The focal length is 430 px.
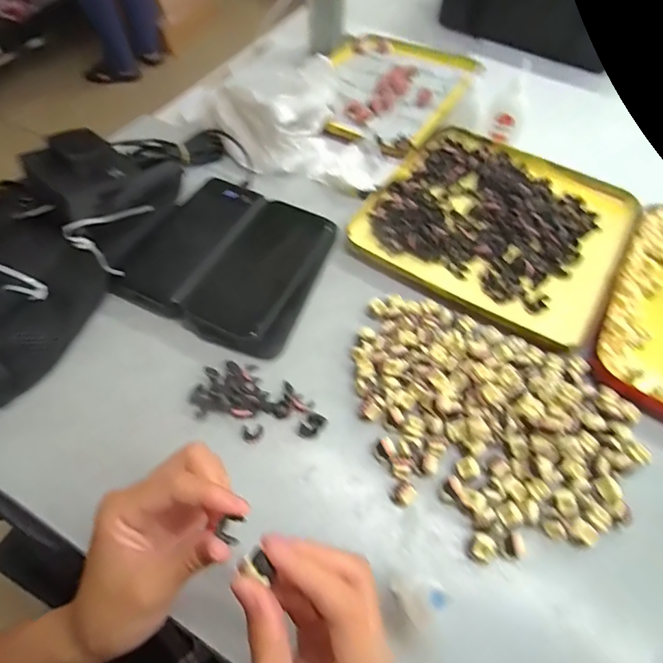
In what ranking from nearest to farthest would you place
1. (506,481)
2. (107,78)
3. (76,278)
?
(506,481)
(76,278)
(107,78)

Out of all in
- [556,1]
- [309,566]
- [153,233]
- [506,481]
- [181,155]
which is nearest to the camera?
[309,566]

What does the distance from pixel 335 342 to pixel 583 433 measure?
0.208 m

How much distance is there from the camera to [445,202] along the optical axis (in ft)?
1.534

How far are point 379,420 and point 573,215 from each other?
1.054 feet

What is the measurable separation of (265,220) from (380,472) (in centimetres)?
26.1

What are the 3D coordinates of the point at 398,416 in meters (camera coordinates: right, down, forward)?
(0.052, 0.065, 0.329)

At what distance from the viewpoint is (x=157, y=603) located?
21.8cm

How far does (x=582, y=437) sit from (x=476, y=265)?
180 mm

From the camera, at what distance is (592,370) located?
356 mm

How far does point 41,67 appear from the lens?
1.962 m

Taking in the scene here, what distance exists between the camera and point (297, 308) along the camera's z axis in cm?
38.8

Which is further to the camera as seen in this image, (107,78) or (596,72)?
(107,78)

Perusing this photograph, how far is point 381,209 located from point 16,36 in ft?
7.793

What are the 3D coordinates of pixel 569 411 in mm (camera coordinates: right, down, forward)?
(183, 61, 331)

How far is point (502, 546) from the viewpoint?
288mm

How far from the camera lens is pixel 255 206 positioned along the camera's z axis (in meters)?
0.433

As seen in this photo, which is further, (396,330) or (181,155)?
(181,155)

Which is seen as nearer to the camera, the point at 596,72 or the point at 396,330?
the point at 396,330

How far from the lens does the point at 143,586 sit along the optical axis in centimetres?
21.9

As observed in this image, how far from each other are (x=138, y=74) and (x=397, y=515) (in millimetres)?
2404

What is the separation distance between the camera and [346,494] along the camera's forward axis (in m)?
0.308

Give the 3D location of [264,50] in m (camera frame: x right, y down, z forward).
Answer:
(-0.104, -0.435, 0.664)
